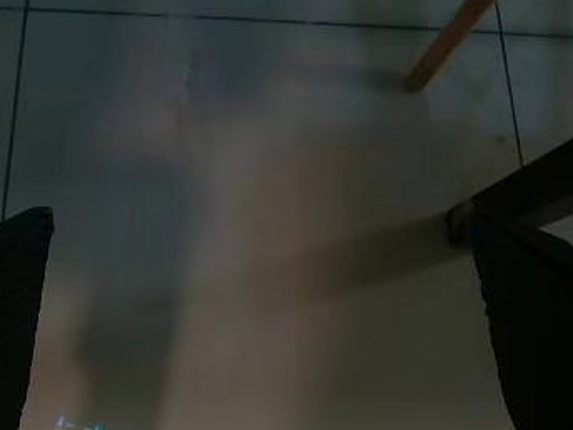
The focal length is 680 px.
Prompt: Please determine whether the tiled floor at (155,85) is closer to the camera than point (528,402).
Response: no

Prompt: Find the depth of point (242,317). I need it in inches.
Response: 28.1 in

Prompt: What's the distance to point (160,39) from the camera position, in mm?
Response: 775 mm

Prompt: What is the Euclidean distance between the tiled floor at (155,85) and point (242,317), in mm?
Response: 277 mm

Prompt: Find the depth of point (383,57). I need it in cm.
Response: 82.9 cm

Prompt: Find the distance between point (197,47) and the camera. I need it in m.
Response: 0.782 m

